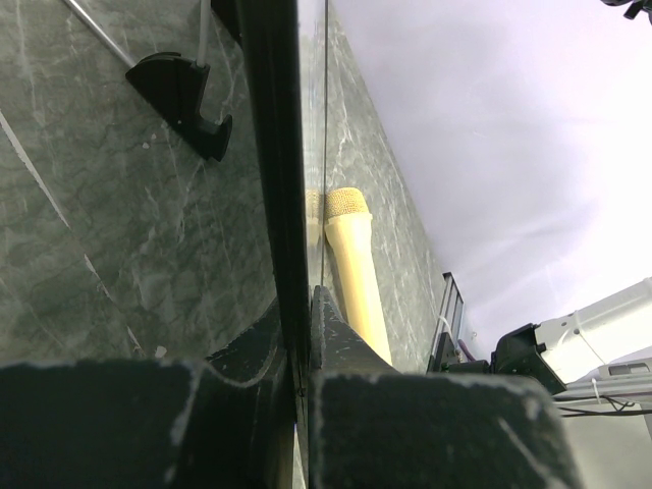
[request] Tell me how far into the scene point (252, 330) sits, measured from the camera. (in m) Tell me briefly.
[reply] The z-distance from the camera to point (252, 330) is 0.098 meters.
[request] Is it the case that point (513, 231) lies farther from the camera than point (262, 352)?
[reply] Yes
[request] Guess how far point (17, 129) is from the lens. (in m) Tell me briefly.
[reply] In this image, the depth of point (17, 129) is roughly 0.177 meters.
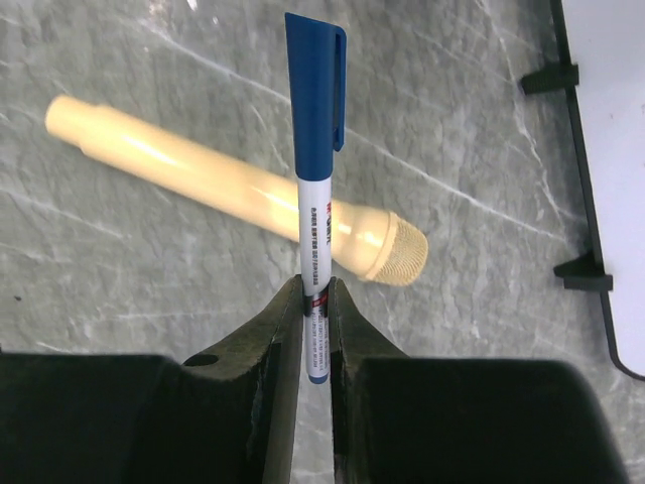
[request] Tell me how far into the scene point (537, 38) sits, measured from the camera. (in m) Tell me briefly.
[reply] The z-distance from the camera to point (537, 38) is 0.259 meters.
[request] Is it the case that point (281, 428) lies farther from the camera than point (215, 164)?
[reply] No
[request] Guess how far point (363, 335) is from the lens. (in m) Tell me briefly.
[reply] In this image, the depth of point (363, 335) is roughly 0.093 meters.
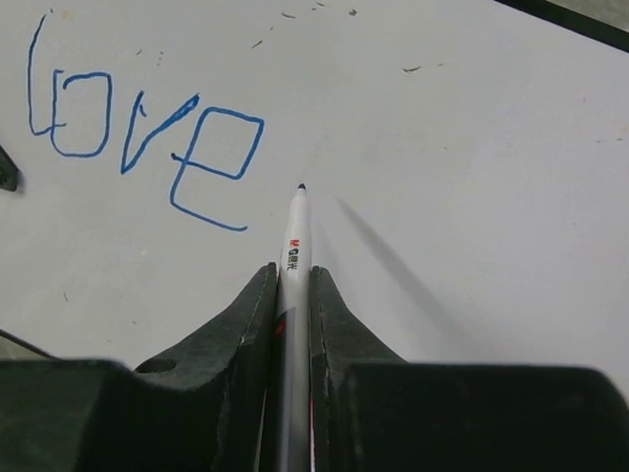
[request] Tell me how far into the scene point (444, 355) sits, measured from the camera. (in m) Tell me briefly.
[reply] The z-distance from the camera to point (444, 355) is 0.240 meters.
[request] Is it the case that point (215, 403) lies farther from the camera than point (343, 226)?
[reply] No
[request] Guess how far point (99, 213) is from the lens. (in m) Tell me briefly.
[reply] In this image, the depth of point (99, 213) is roughly 0.258 meters.
